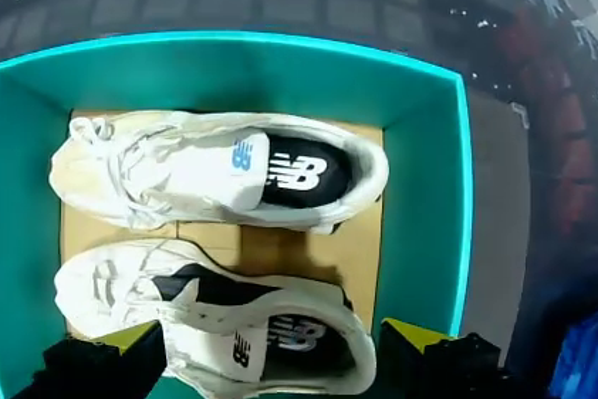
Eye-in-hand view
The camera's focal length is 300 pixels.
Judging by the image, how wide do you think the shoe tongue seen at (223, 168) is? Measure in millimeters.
about 50 millimeters
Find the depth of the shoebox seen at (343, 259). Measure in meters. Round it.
about 0.30 meters
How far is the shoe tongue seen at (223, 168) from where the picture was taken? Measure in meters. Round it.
about 0.22 meters
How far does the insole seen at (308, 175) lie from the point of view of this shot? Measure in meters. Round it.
about 0.23 meters
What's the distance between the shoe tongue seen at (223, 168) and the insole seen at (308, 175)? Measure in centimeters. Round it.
about 6 centimeters
